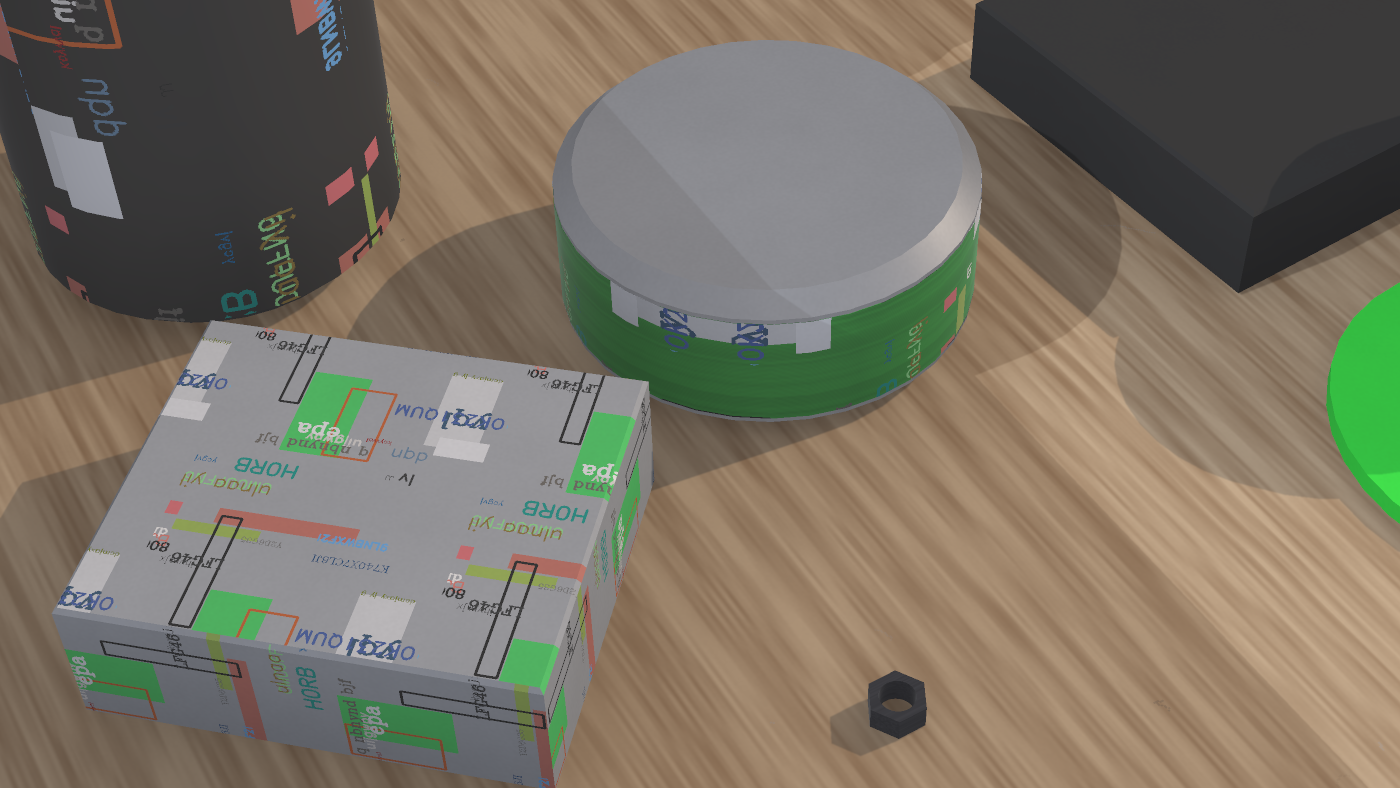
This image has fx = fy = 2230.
The surface at (938,93) — depth? Reply in plain English.
Answer: Along the camera's viewing axis, the surface at (938,93) is 50.9 centimeters out.
The box at (366,552) — depth? Reply in plain English.
Answer: Along the camera's viewing axis, the box at (366,552) is 37.9 centimeters out.
The can at (767,229) — depth? Reply in plain English.
Answer: Along the camera's viewing axis, the can at (767,229) is 42.5 centimeters out.
The nut at (897,690) — depth? Reply in plain English.
Answer: Along the camera's viewing axis, the nut at (897,690) is 38.8 centimeters out.
The surface at (459,472) — depth? Reply in plain English.
Answer: Along the camera's viewing axis, the surface at (459,472) is 39.2 centimeters out.
